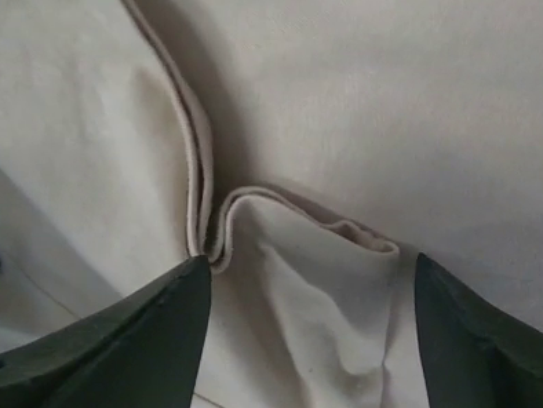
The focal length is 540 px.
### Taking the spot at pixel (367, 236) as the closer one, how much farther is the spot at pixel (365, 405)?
Close to 3 cm.

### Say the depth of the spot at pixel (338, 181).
About 15 cm from the camera.

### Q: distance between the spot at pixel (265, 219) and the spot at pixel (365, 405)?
That's roughly 7 cm.

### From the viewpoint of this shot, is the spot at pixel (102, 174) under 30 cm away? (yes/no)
yes

